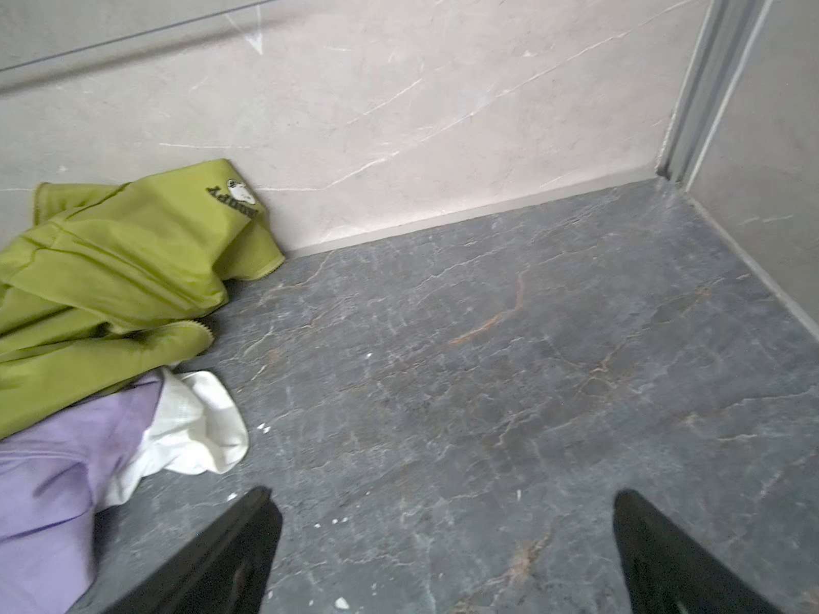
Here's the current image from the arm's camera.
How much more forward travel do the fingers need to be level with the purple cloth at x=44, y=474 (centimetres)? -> The purple cloth at x=44, y=474: 11 cm.
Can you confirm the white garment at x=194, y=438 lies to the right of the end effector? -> No
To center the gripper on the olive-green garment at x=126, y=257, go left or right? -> Left, that's it.
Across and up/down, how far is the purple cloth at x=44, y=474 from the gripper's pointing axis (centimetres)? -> The gripper should go 29 cm left and 13 cm down.
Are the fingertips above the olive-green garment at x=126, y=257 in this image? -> No.
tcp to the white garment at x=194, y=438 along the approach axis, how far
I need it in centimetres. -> About 14 cm along the axis.
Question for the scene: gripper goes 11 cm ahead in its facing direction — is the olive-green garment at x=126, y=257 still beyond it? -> Yes
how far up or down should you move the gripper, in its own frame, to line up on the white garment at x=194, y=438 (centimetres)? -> Move the gripper 13 cm down.
